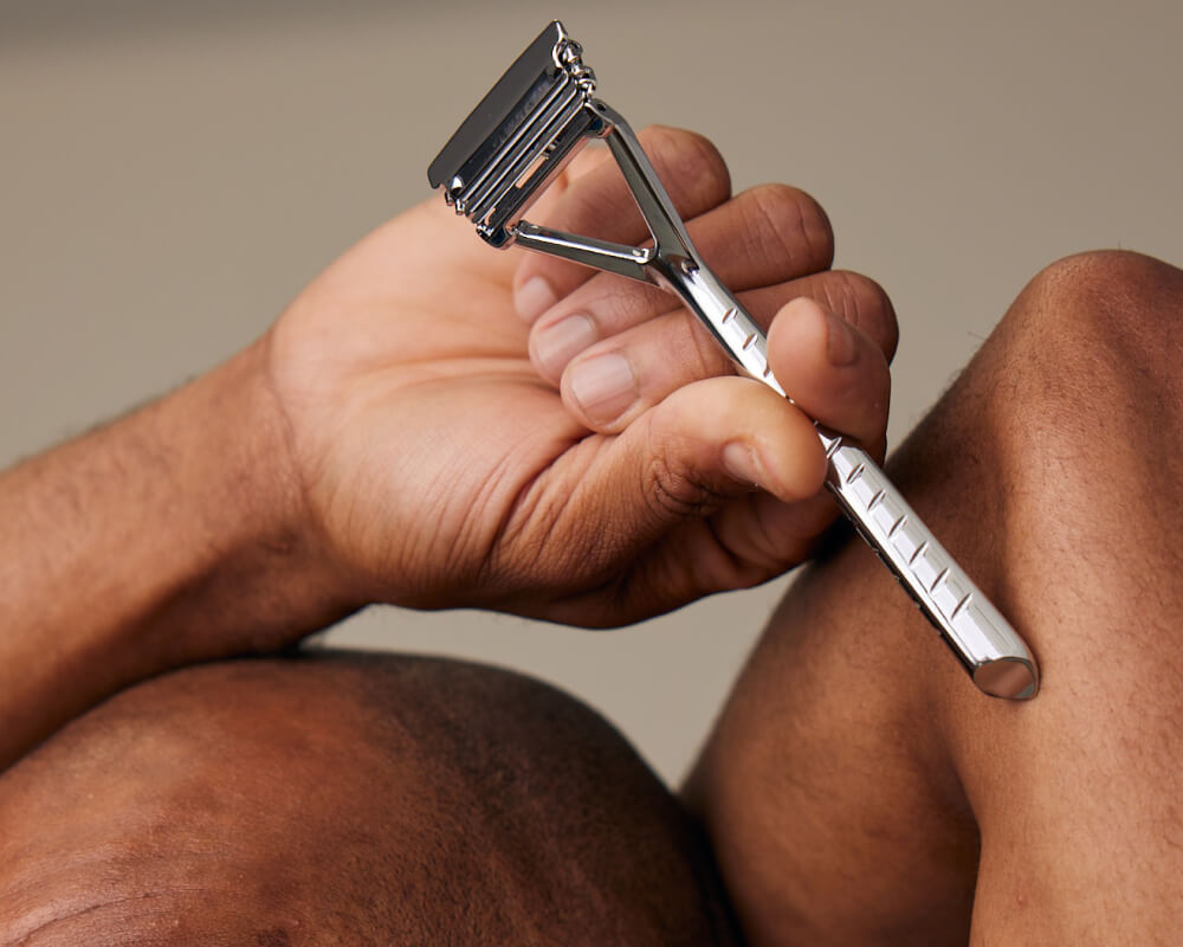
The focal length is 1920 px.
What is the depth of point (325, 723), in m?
0.430
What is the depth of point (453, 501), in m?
0.427
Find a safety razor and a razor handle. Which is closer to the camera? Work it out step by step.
Safety razor: at (673, 263), depth ~ 39.0 cm
Razor handle: at (874, 506), depth ~ 35.4 cm
Depths: 35.4 < 39.0
Closer: razor handle
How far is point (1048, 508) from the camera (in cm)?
36.2
